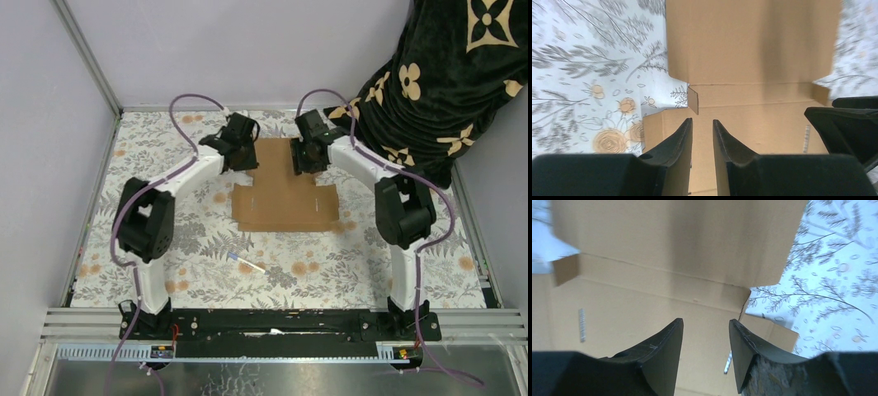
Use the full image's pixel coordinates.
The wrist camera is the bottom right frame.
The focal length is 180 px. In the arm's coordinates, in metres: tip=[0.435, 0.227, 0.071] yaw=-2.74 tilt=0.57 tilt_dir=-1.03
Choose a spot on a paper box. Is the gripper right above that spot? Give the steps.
Paper box: pixel (654, 253)
Where the gripper would land: (710, 301)
Offset right in the image ≈ -0.061 m
Offset up in the image ≈ 0.053 m
Image right, in the arm's axes = (cos(yaw), sin(yaw)) = (cos(-2.74), sin(-2.74)) = (-0.920, -0.391)
Image up, in the arm's axes = (-sin(yaw), cos(yaw)) = (0.391, -0.920)
Move = offset right × image right + offset up × image up = -0.061 × (-0.920, -0.391) + 0.053 × (0.391, -0.920) = (0.077, -0.025) m
Goal = tip + move = (0.435, 0.227) + (0.077, -0.025) = (0.512, 0.202) m
Length of the move = √(0.077² + (-0.025)²) = 0.081 m
Lined up (within 0.02 m)? 0.081 ≥ 0.02, so no
